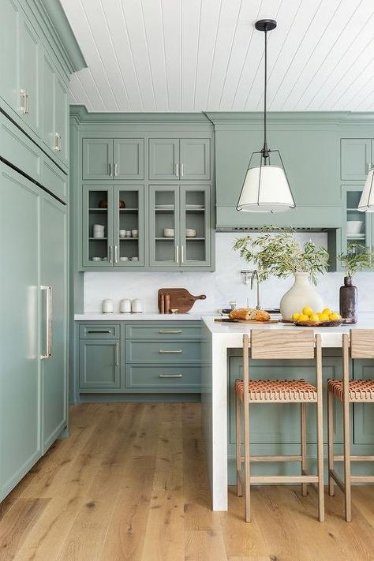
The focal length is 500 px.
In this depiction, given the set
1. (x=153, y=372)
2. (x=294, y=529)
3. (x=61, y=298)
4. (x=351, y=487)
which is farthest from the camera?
(x=153, y=372)

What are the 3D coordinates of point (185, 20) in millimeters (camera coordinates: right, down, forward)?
(-13, -1744, 3359)

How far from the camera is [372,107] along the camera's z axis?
16.5 feet

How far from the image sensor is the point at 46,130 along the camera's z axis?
329 cm

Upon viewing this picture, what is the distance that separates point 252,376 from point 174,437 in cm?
127

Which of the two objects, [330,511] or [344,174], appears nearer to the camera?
[330,511]

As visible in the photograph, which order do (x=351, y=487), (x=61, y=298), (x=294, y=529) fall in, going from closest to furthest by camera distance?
(x=294, y=529) → (x=351, y=487) → (x=61, y=298)

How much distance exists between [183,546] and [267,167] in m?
2.23

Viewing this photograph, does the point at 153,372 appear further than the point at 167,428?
Yes

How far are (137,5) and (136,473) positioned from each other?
2.96 meters

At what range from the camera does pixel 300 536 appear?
232cm

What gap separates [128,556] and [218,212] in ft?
11.7

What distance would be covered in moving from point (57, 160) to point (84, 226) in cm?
170

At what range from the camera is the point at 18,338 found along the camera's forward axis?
2.75 metres

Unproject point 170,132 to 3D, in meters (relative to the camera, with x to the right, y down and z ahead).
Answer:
(-0.17, -1.56, 5.28)

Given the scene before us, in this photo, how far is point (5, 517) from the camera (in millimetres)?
2520

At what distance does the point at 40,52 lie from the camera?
3.14 meters

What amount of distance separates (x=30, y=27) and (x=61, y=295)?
70.6 inches

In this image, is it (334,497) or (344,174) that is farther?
(344,174)

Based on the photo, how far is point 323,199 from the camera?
5.18 metres

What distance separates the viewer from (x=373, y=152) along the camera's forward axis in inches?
208

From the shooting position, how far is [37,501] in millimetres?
2713

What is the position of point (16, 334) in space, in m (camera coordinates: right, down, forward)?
(-0.92, 0.30, 2.73)
